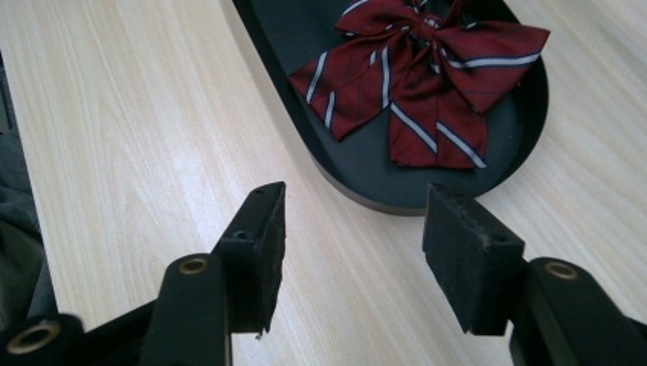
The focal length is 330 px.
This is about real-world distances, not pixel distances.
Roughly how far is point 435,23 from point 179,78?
0.635 ft

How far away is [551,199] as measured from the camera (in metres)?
0.208

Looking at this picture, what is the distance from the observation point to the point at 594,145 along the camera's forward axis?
0.215 metres

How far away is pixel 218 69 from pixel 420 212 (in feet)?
0.612

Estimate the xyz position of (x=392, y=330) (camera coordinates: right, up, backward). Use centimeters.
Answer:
(4.2, -8.9, -19.8)

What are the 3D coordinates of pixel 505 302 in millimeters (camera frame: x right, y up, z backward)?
(40, -26, -72)

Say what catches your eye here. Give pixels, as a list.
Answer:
- red striped bow tie (415, 84)

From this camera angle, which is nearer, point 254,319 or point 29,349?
point 29,349

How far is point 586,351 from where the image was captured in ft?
0.156

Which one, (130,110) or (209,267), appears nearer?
(209,267)

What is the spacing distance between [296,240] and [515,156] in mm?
151

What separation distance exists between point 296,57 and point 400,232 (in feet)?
0.494

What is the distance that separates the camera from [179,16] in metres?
0.278

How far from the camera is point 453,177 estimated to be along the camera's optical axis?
21.5 centimetres

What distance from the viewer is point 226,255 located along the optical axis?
71 millimetres

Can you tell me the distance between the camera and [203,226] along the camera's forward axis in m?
0.227

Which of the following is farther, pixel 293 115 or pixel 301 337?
pixel 293 115

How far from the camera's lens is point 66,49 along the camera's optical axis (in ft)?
0.923
